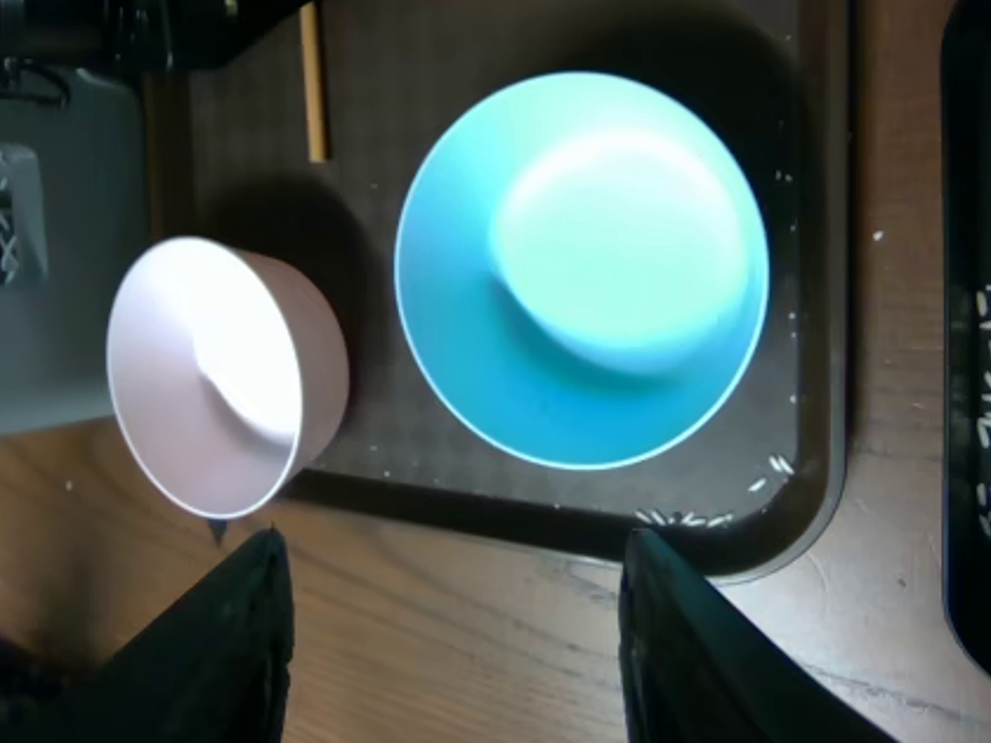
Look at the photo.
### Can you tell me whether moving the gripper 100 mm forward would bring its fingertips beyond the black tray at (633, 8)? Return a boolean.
False

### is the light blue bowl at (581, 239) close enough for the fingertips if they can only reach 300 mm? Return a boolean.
True

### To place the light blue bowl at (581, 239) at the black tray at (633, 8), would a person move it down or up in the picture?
Up

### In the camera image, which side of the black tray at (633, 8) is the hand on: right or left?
Left

